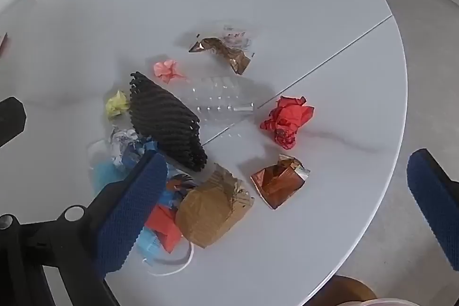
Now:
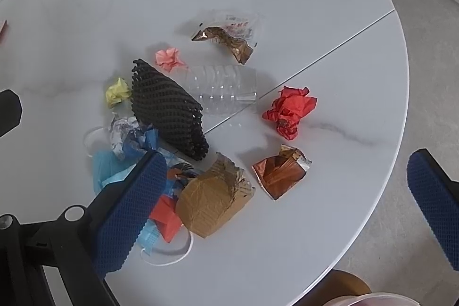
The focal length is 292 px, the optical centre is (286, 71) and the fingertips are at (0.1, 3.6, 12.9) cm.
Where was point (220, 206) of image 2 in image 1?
[220, 217]
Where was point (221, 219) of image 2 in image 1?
[220, 229]
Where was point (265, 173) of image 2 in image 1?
[263, 183]
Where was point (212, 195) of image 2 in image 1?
[211, 206]
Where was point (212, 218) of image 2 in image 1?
[212, 229]
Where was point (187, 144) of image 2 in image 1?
[186, 155]
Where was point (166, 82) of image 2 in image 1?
[163, 95]
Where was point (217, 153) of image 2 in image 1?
[215, 165]
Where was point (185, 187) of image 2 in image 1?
[184, 198]
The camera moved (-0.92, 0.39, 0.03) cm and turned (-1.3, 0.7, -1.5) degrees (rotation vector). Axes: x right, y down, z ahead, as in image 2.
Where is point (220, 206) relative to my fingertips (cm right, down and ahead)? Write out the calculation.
In image 1: (220, 217)
Lens distortion: too large to triangulate
Estimated depth ≈ 27.9 cm
Right of the camera ≈ -6.9 cm
Down from the camera ≈ 14.2 cm
Offset = (right, down, depth) − fingertips = (-6.9, 14.2, 27.9) − (0.1, 3.6, 12.9) = (-7.0, 10.6, 15.0) cm
Between the fingers? no
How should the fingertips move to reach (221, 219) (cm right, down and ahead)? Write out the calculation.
In image 1: (220, 229)
Lens distortion: too large to triangulate
Estimated depth ≈ 28.1 cm
Right of the camera ≈ -7.0 cm
Down from the camera ≈ 15.9 cm
Offset = (right, down, depth) − fingertips = (-7.0, 15.9, 28.1) − (0.1, 3.6, 12.9) = (-7.1, 12.3, 15.2) cm
Between the fingers? no
